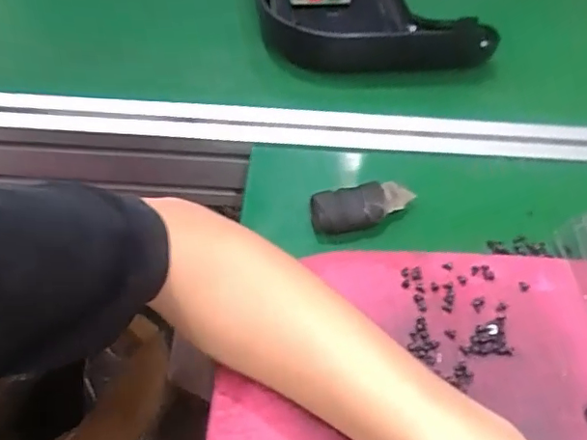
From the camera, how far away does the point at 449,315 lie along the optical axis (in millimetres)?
326

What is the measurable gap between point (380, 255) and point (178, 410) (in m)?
0.779

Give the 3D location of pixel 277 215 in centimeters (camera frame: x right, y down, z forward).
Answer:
(-1.1, -0.3, 39.2)

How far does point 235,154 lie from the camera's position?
0.445 metres

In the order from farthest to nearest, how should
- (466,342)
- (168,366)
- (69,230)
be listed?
(168,366)
(466,342)
(69,230)

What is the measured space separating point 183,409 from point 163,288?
79.6cm

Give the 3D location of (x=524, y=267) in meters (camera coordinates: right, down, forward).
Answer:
(0.149, 0.031, 0.350)

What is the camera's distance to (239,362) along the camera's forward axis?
0.895 feet

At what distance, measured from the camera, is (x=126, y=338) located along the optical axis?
3.474 feet

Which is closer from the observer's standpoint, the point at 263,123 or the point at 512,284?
the point at 512,284

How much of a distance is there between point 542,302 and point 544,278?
0.020 m

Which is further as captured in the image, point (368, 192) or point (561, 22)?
point (561, 22)

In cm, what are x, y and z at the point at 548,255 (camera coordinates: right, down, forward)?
(17.2, 2.4, 36.7)

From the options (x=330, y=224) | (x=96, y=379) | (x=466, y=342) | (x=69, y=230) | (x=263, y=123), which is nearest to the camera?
(x=69, y=230)

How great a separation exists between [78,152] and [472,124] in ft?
1.082

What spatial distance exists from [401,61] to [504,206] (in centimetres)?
17.4

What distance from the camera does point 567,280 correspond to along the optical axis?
0.343 metres

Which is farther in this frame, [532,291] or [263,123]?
[263,123]

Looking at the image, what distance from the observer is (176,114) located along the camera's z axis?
0.449m

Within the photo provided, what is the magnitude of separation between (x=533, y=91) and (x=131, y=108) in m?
1.003

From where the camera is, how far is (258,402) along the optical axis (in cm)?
29.2

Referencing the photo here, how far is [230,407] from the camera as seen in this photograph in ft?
0.956

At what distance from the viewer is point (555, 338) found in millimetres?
316
